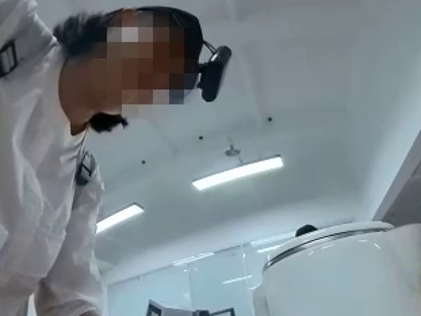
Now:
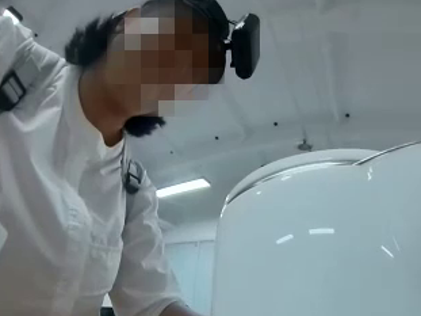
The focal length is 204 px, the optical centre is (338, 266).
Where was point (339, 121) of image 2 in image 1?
[262, 126]
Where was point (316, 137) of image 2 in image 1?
[242, 143]
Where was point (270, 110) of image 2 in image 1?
[193, 125]
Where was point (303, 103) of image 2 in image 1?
[226, 113]
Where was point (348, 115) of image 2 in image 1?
[270, 119]
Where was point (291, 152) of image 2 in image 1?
[222, 162]
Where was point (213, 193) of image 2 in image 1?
[147, 219]
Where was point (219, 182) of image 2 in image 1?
[152, 206]
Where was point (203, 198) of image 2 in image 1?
[138, 227]
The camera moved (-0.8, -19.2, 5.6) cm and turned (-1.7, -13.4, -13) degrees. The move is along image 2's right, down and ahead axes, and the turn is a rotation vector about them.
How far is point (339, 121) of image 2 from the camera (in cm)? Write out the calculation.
Same point in image 1: (262, 126)
Lens distortion: too large to triangulate
Depth by eye ≈ 259.5 cm
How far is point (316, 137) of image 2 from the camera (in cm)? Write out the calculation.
Same point in image 1: (242, 143)
Lens distortion: too large to triangulate
Depth by eye ≈ 287.3 cm
